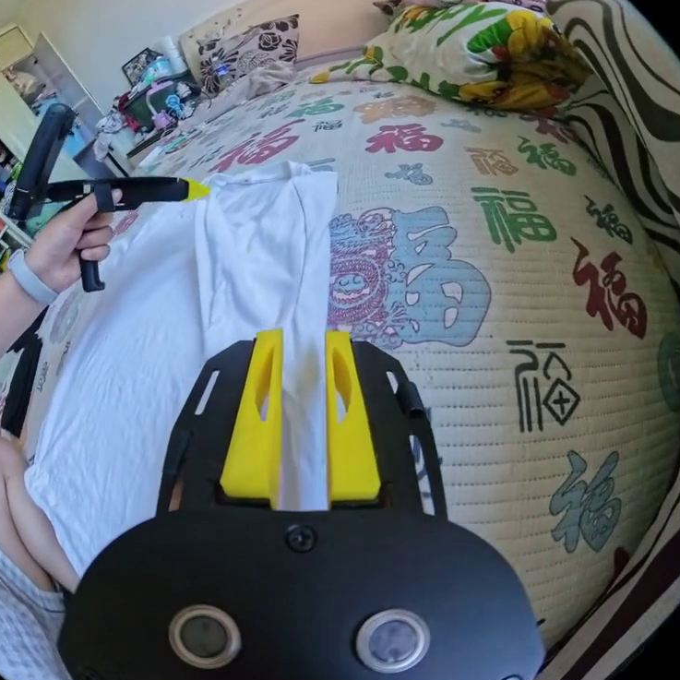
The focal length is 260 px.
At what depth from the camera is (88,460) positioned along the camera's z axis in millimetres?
211

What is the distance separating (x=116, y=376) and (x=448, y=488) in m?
0.385

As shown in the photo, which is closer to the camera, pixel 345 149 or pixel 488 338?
pixel 488 338

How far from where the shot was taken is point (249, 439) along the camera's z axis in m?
0.068

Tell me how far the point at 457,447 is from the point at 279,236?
0.281 metres

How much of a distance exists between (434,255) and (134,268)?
47.4 cm

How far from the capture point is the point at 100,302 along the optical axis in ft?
1.152

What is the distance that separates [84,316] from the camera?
35.4 centimetres

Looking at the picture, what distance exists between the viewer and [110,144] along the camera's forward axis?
1.088m

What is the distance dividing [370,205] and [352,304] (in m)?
0.142

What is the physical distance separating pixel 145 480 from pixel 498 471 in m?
0.315

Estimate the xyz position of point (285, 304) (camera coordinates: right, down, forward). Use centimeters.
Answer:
(-5.2, -3.4, 24.1)

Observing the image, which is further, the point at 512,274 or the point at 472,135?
the point at 472,135

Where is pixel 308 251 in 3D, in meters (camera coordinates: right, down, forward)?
(-0.032, -0.095, 0.267)

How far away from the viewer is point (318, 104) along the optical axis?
53.2cm

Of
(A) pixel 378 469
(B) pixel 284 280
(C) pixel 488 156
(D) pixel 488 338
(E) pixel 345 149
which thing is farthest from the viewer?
(E) pixel 345 149

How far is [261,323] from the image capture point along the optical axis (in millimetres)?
238

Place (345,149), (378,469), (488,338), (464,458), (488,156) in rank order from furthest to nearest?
(345,149) > (488,156) > (488,338) > (464,458) > (378,469)

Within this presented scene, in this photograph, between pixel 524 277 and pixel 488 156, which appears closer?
pixel 524 277

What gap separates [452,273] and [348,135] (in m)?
0.367

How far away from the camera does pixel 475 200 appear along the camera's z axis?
26.6cm

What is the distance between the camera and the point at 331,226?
28.0 centimetres

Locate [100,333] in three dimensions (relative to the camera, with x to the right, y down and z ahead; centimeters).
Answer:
(-39.0, -1.0, 30.7)
